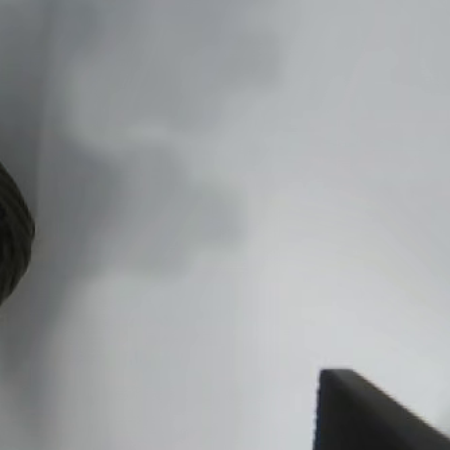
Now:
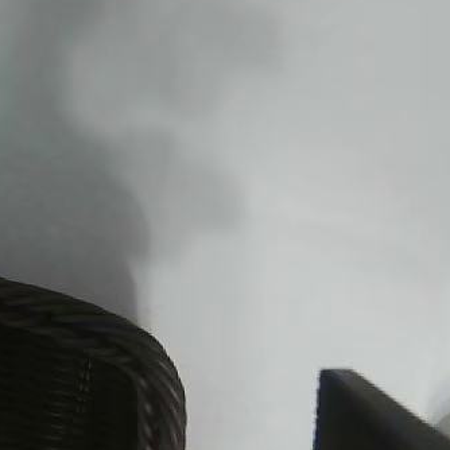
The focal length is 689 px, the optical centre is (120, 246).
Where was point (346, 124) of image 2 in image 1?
[349, 150]
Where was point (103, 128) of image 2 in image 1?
[107, 154]
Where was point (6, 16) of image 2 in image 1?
[12, 44]
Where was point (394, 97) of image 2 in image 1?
[395, 123]
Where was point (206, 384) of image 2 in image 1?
[211, 409]
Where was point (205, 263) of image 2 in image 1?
[209, 287]
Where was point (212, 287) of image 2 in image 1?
[216, 311]
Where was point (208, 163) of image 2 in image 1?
[211, 188]
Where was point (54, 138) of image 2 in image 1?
[59, 163]
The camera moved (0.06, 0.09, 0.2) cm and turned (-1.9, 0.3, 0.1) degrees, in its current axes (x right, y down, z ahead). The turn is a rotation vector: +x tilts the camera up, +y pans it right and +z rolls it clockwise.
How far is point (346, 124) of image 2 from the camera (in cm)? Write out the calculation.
In image 1: (349, 150)
Lens distortion: small
Without the rotation = (349, 150) rotated by (1.9, -0.3, -0.1) degrees = (346, 126)
Shift in y = 126 − 124 = 2 px, too small to triangulate
Depth by eye ≈ 34.1 cm
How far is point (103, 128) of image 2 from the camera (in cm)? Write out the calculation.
In image 1: (107, 154)
Lens distortion: small
Without the rotation = (107, 154) rotated by (1.9, -0.3, -0.1) degrees = (103, 131)
Shift in y = 131 − 128 = 3 px, too small to triangulate
Depth by eye ≈ 37.0 cm
